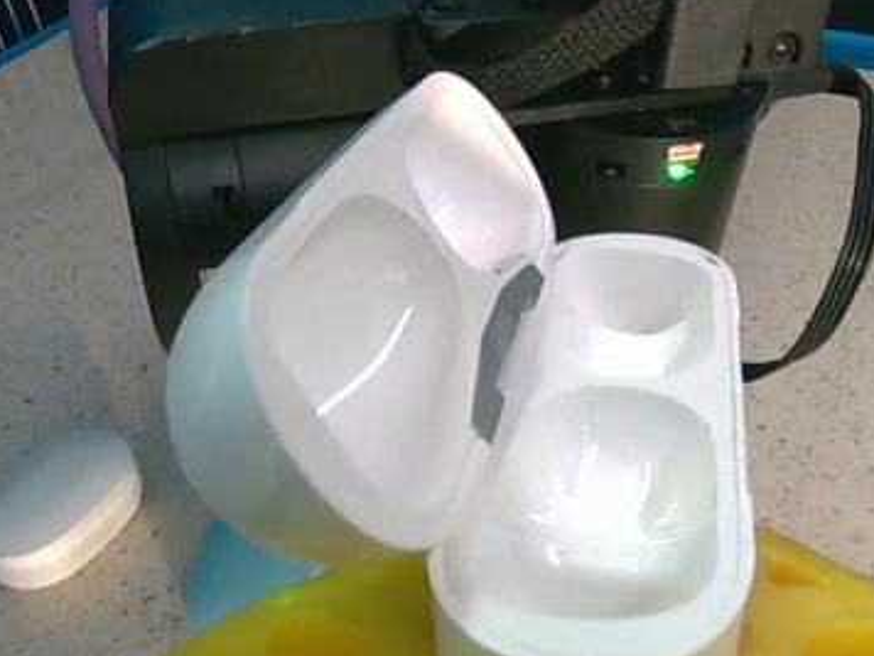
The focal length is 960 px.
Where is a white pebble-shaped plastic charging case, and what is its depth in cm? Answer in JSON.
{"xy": [65, 504], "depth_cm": 33.2}
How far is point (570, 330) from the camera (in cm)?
9.0
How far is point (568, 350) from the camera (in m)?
0.09
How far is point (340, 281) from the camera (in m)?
0.06
